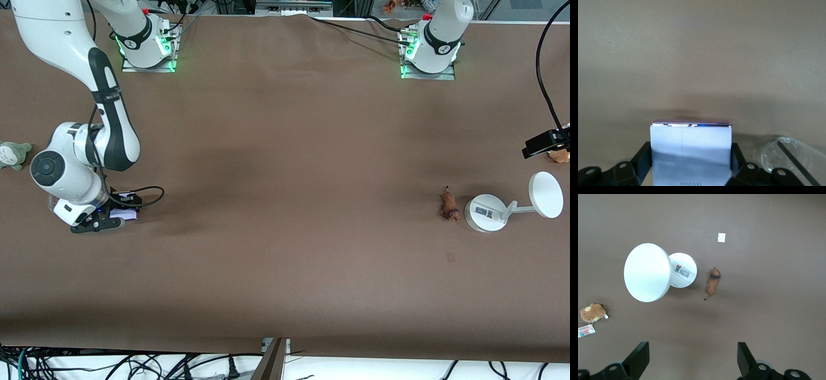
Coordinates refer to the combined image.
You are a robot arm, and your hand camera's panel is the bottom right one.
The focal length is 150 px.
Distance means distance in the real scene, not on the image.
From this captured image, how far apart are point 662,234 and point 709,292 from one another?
0.844 ft

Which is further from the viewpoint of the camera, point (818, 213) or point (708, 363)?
point (708, 363)

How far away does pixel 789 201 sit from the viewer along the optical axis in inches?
19.10

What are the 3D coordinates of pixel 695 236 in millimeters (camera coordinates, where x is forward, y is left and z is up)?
(513, 26, 177)

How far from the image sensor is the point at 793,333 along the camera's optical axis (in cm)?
58.1

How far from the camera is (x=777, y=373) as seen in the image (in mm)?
105

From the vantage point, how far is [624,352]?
0.611m

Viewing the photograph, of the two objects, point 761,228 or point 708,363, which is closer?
point 761,228

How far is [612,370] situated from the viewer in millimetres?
101

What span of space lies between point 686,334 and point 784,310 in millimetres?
384

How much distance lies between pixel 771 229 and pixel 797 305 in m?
0.294

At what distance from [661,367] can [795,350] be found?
0.549m

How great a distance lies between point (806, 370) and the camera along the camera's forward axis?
0.613 meters

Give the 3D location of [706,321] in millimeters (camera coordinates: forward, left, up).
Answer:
(577, -12, -125)

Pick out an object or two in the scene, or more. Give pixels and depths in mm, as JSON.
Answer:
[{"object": "lion statue", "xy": [713, 281], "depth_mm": 484}, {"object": "brown plush", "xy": [593, 312], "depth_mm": 546}]

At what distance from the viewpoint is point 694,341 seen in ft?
1.954

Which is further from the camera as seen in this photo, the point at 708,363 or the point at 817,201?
the point at 708,363

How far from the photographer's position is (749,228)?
1.655ft
